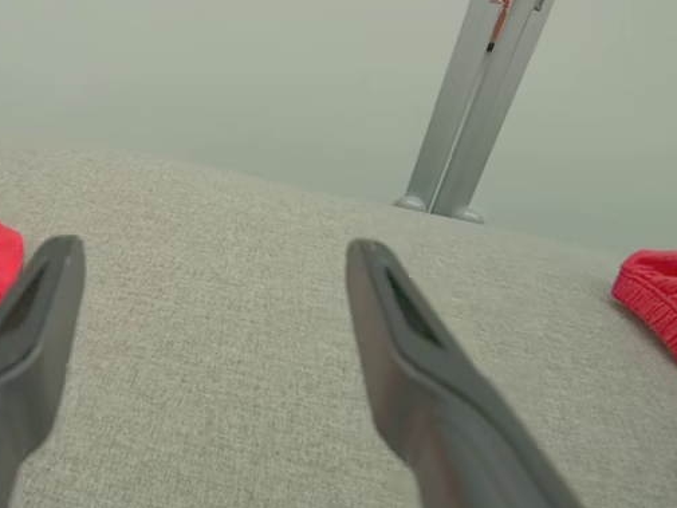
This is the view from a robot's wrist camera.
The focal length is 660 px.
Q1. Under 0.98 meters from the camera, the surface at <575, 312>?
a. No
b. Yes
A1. b.

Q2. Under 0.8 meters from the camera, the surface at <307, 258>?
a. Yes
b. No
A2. a.

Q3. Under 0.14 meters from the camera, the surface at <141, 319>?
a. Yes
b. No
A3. b.

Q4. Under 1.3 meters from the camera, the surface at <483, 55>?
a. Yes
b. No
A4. a.

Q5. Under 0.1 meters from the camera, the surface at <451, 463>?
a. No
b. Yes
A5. b.

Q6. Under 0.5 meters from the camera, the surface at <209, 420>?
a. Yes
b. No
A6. a.

